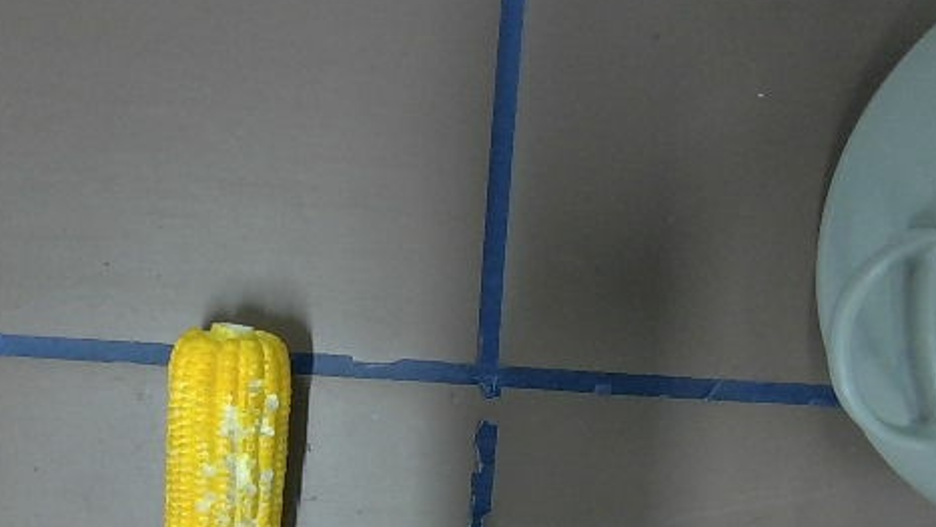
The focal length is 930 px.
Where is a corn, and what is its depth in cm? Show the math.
Location: (227, 371)
Edges: (165, 506), (279, 511)
Apparent size = sqrt((279 - 165)^2 + (511 - 506)^2) = 114 px
Real size ≈ 4.8 cm
Distance from the camera = focal length * real size / apparent size = 930 * 4.8 / 114 = 39.2 cm
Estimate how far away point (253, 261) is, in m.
0.415
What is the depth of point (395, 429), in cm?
43.1
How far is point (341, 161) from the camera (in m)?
0.407
